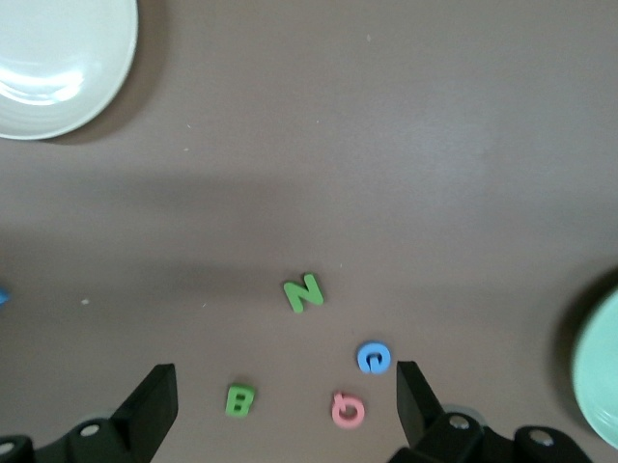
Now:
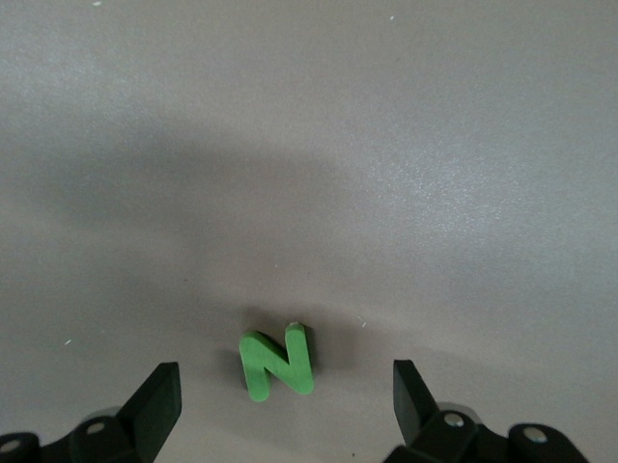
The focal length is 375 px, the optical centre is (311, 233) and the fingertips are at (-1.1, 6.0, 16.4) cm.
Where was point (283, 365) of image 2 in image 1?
[306, 293]
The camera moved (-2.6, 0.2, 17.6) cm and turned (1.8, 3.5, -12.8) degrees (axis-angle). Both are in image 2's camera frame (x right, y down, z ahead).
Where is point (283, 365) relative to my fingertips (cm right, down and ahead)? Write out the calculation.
In image 1: (306, 293)
Lens distortion: small
Corrected for the turn = (306, 293) rotated by (-1.8, -3.5, 12.8) degrees = (269, 300)
Disparity in y = 300 − 365 = -65 px
Pixels from centre = 300 − 233 = 67 px
Depth = (focal length × move down − pixels from centre × move ahead) / disparity = (375 × 0.2 − 67 × 17.6) / (-65) = (75 − 1179.2) / (-65) = -1104.2 / (-65) = 17.0 cm
Right of the camera = (x − centre x) × depth / focal length = (283 − 311) × 17.0 / 375 = -1.3 cm
Down from the camera = (y − centre y) × depth / focal length = (365 − 233) × 17.0 / 375 = 6.0 cm
Offset = (right, down, depth) − fingertips = (-1.3, 6.0, 17.0) − (-1.1, 6.0, 16.4) = (-0.2, 0.0, 0.6) cm
Between the fingers? maybe
